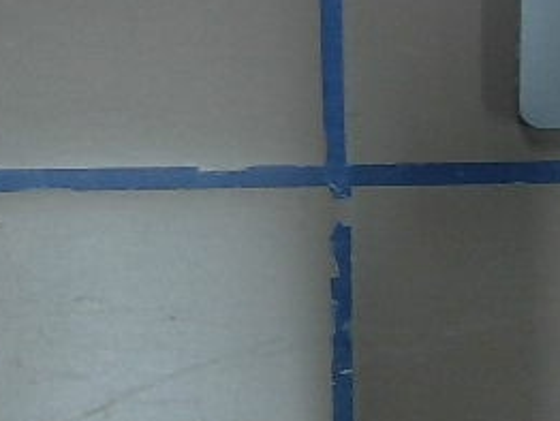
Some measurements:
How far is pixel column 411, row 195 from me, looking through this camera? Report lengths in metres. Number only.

0.454

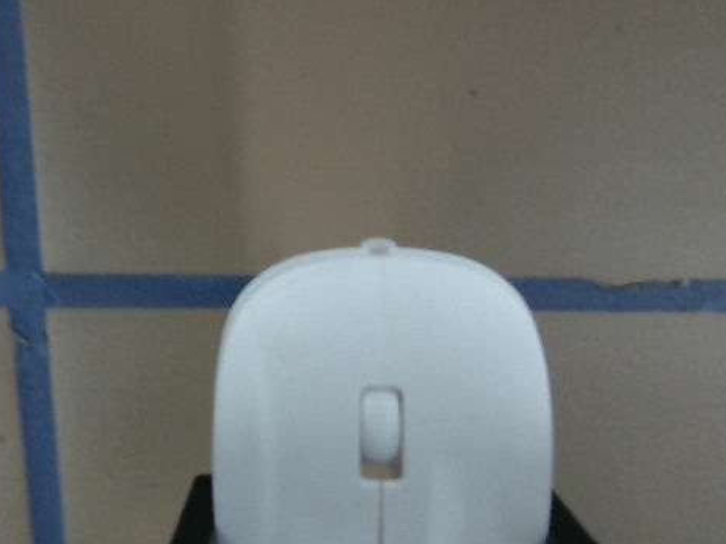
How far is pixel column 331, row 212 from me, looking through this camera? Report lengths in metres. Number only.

0.200

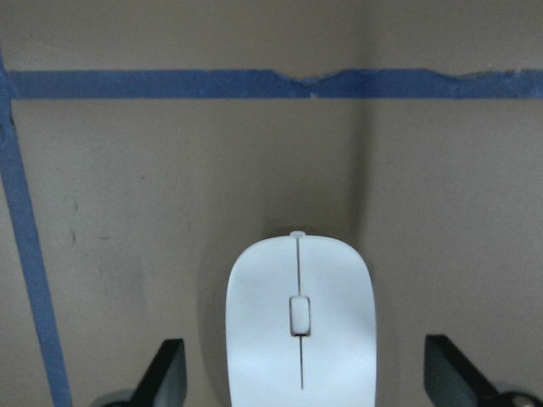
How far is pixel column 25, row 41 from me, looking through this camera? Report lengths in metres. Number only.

0.140

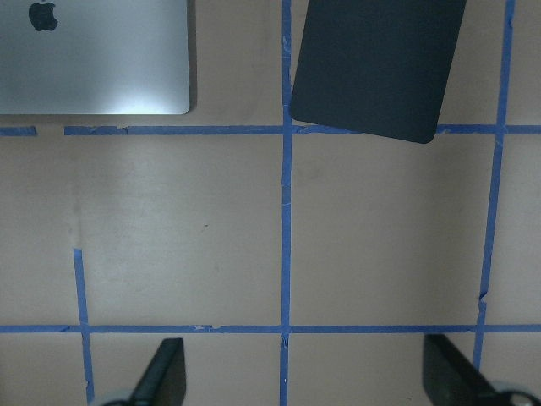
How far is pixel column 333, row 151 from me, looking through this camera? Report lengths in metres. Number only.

0.446

